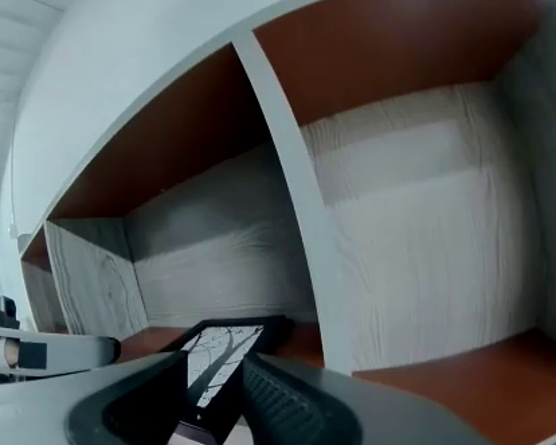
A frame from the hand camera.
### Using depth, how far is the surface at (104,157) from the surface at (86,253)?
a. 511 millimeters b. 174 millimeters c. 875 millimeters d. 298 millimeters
b. 174 millimeters

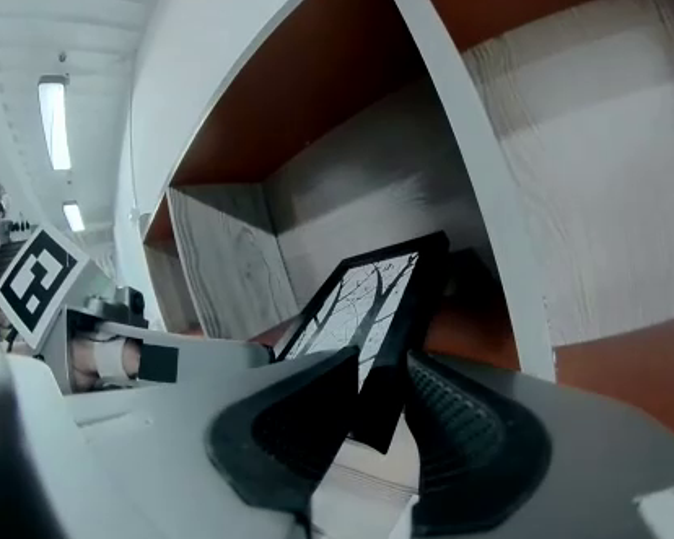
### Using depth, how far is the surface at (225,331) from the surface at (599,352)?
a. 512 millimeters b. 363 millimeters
b. 363 millimeters

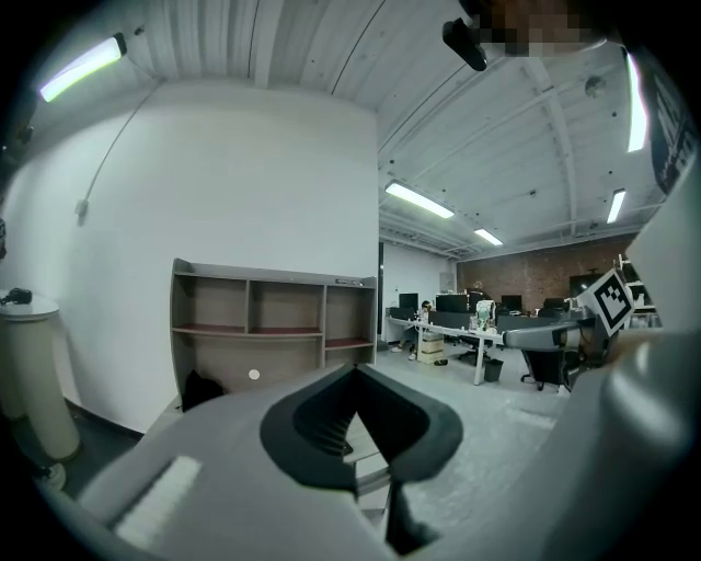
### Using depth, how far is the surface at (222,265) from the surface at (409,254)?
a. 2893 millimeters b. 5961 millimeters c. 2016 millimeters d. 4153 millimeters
d. 4153 millimeters

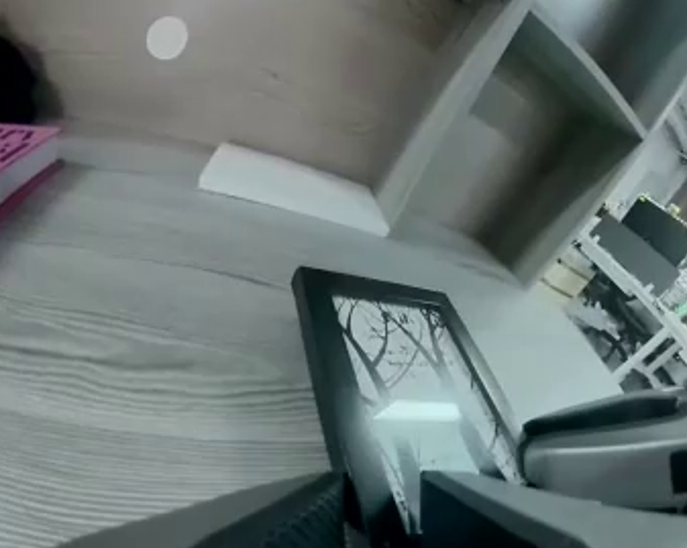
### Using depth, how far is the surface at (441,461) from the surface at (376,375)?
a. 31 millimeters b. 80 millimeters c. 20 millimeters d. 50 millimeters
d. 50 millimeters

